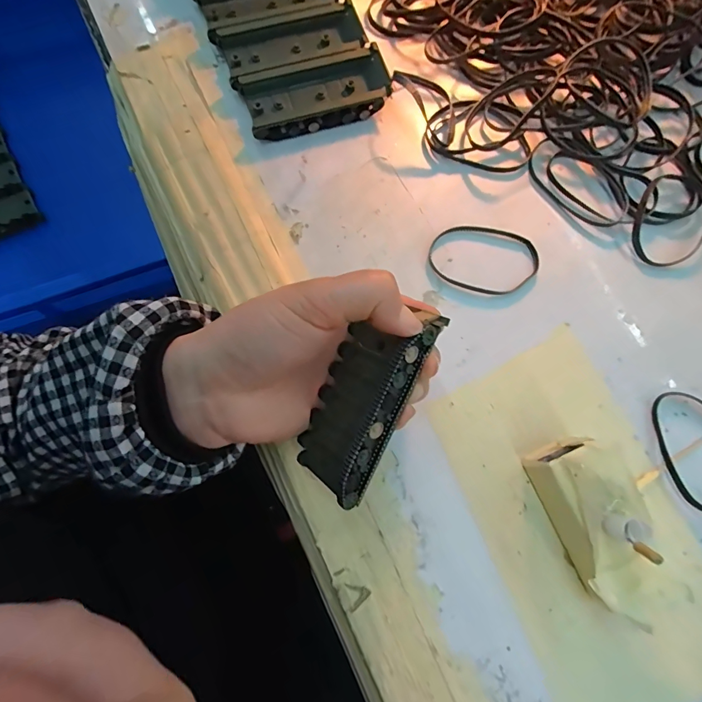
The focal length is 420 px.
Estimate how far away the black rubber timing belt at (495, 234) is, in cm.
27.1
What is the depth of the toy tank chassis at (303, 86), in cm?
29.0
